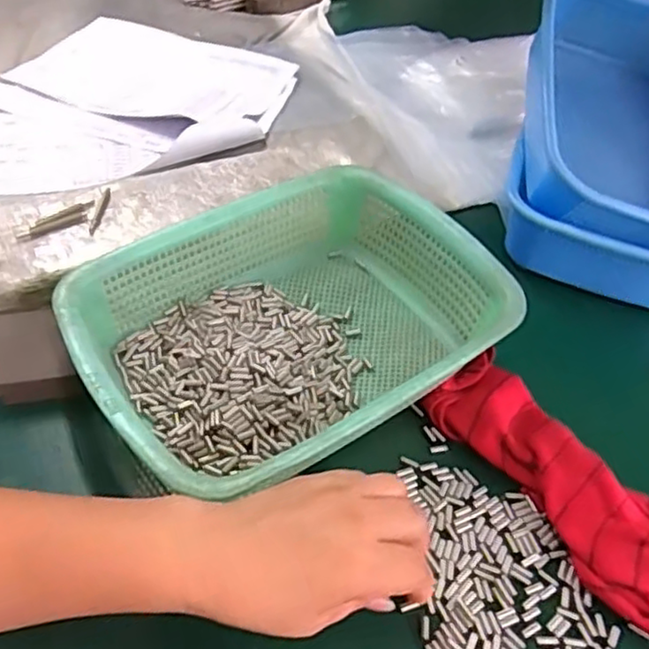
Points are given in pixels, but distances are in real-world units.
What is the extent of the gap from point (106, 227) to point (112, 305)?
3.81 inches

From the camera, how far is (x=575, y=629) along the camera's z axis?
0.419 metres

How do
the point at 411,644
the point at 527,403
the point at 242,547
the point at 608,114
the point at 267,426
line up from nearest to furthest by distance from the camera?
1. the point at 242,547
2. the point at 411,644
3. the point at 267,426
4. the point at 527,403
5. the point at 608,114

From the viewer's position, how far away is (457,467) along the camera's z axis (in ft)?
1.592

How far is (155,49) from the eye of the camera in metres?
0.832

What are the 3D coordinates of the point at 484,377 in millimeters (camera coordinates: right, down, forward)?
(121, 40, 520)

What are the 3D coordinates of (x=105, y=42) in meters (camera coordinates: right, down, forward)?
(-0.276, -0.354, 0.828)

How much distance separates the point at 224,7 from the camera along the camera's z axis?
37.95 inches

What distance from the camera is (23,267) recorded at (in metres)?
0.516

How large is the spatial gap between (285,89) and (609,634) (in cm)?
65.5

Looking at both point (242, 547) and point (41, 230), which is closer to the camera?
point (242, 547)

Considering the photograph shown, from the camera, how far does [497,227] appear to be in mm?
706

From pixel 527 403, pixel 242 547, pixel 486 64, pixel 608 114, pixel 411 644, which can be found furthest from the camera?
pixel 486 64

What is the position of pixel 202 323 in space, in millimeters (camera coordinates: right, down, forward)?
(-96, -1, 523)

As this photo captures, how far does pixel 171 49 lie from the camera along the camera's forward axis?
2.745ft

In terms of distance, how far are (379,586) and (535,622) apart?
0.135 metres

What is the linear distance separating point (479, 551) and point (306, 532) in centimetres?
15.9

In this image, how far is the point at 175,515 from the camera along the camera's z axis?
0.350m

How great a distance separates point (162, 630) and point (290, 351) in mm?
214

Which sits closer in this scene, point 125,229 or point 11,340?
point 11,340

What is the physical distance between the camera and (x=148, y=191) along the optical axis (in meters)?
0.600

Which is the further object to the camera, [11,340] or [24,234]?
[24,234]

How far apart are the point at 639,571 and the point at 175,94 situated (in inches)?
25.76
